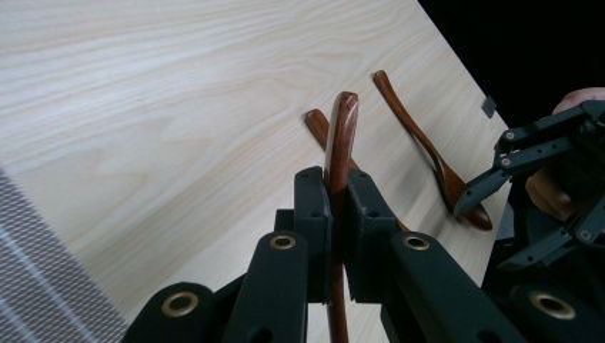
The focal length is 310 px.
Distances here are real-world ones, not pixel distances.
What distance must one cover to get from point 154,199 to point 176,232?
2.0 centimetres

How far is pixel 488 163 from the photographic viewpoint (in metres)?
0.38

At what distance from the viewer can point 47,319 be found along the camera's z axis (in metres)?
0.12

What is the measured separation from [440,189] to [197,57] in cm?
24.3

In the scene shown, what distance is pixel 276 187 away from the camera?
0.20 meters

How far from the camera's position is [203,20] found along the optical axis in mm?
217

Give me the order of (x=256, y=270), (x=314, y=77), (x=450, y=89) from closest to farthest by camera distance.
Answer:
(x=256, y=270), (x=314, y=77), (x=450, y=89)

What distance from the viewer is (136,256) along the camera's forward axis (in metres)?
0.14

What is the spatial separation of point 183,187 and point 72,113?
0.209 ft

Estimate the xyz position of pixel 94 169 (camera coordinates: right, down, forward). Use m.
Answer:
(-0.100, -0.001, 0.148)

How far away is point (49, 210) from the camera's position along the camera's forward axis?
0.436 ft

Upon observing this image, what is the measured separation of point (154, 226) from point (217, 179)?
1.69 inches

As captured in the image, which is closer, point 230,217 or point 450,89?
point 230,217

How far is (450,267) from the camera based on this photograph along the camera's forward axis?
0.197 ft

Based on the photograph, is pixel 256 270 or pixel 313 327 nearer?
pixel 256 270

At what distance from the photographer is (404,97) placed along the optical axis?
32.9 cm

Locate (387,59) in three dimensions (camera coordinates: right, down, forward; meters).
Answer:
(0.093, -0.123, 0.339)
